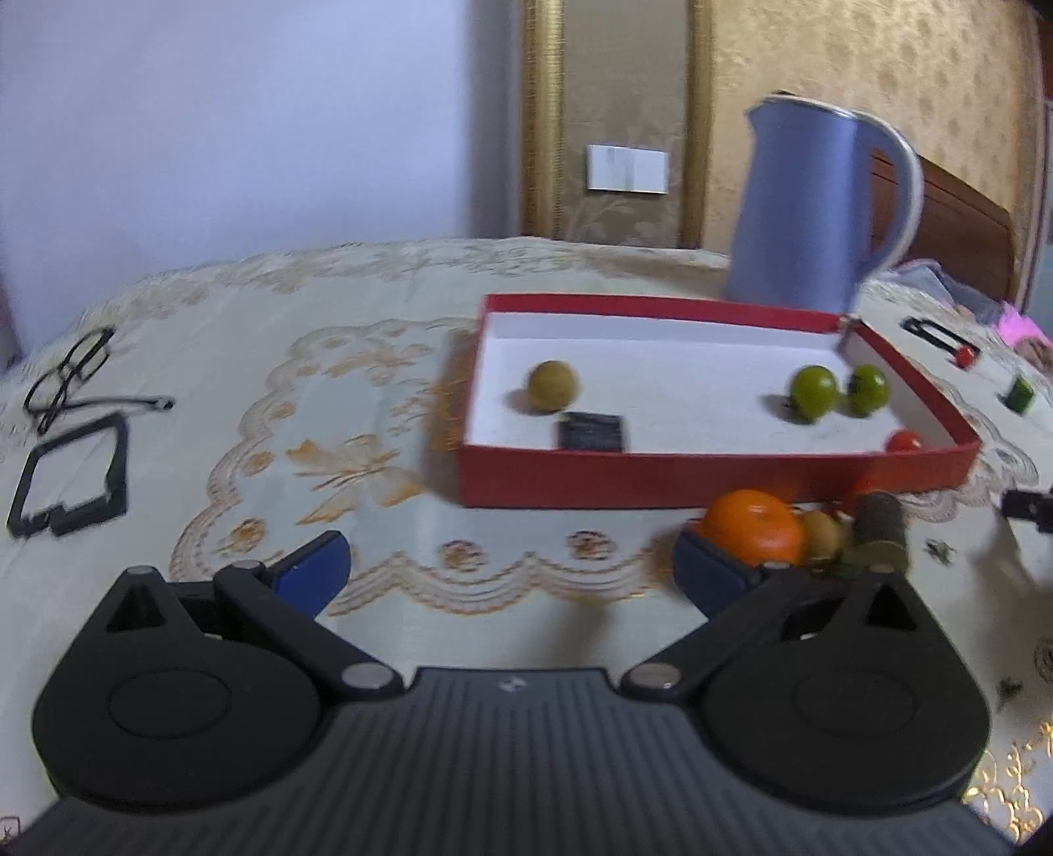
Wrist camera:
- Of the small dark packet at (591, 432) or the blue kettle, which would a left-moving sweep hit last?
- The small dark packet.
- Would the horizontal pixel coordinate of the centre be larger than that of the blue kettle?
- No.
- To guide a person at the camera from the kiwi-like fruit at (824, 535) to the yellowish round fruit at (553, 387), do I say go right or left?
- Left.
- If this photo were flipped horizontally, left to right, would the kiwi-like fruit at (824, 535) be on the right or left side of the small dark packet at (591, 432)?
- Left.
